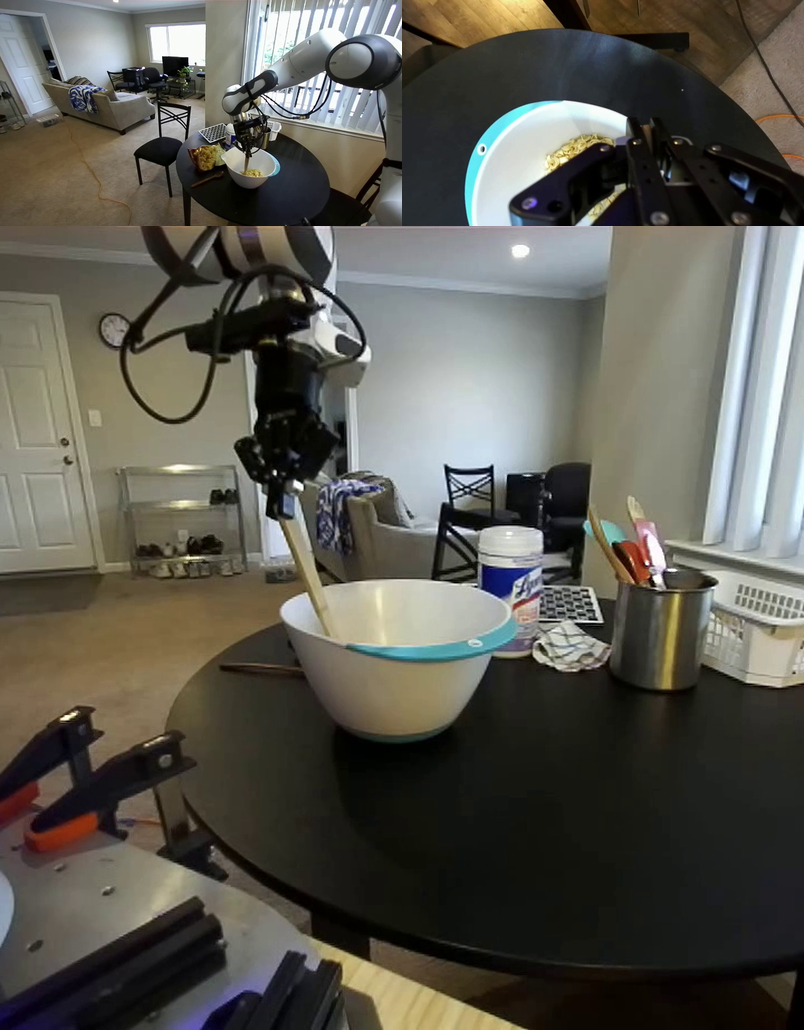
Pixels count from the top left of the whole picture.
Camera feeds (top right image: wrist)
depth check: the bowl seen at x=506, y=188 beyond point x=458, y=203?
no
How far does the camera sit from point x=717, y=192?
8.2 cm
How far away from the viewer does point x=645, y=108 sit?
45.2 cm
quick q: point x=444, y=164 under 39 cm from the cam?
no
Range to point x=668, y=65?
44.9 cm
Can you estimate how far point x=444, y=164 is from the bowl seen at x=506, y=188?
26.3 cm
